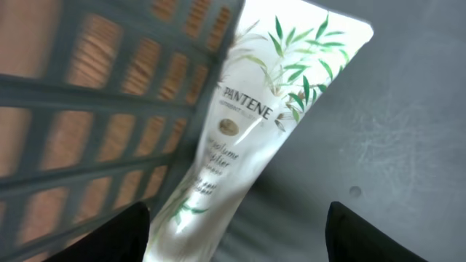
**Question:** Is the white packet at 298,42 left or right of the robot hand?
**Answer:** right

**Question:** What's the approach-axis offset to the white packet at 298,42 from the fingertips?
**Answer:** About 2.9 inches, forward only.

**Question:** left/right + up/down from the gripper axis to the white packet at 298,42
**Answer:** Move the gripper 1.5 inches to the right and 2.3 inches up.

